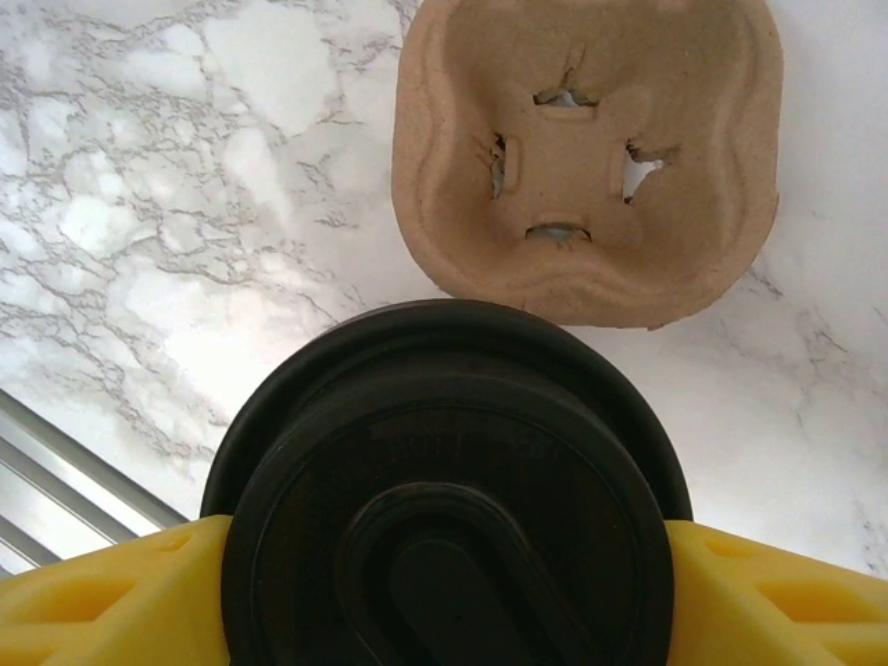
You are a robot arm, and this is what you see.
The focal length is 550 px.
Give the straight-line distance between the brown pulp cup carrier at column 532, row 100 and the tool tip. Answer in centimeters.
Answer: 15.6 centimeters.
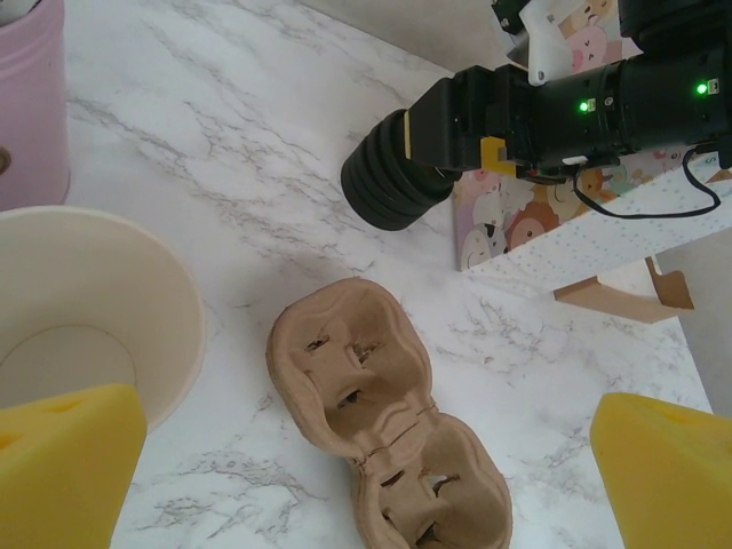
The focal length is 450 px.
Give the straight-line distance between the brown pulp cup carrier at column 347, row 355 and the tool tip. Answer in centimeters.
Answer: 24.2 centimeters.
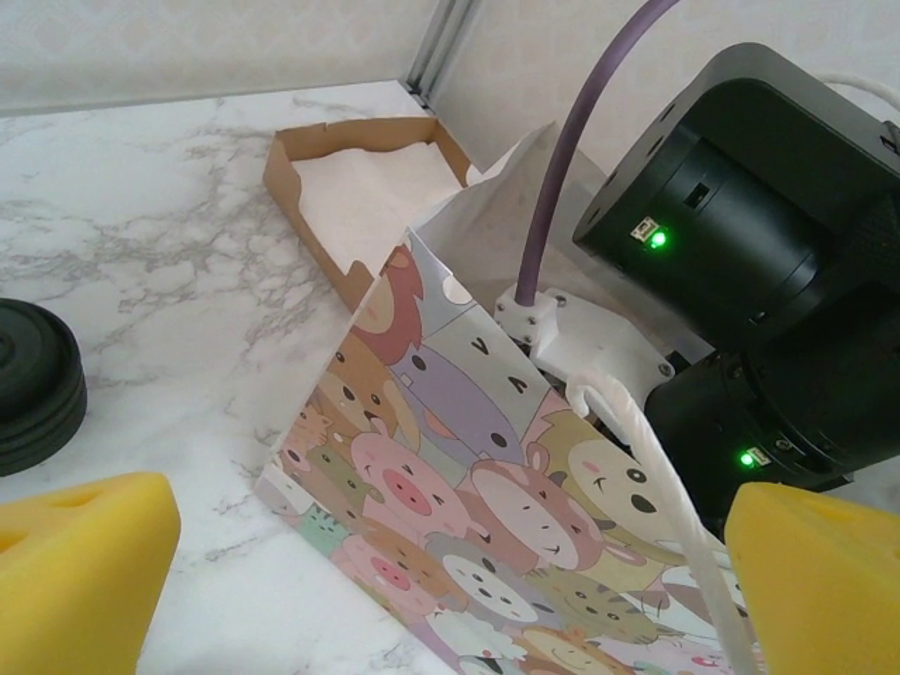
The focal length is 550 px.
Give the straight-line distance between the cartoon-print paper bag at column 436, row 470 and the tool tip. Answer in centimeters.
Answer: 13.3 centimeters.
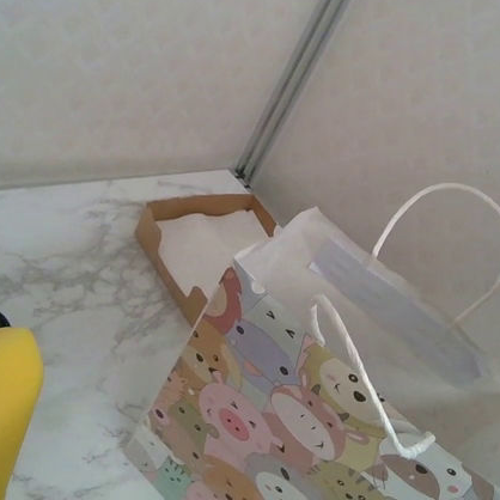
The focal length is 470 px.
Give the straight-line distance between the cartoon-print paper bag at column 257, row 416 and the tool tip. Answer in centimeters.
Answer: 23.5 centimeters.
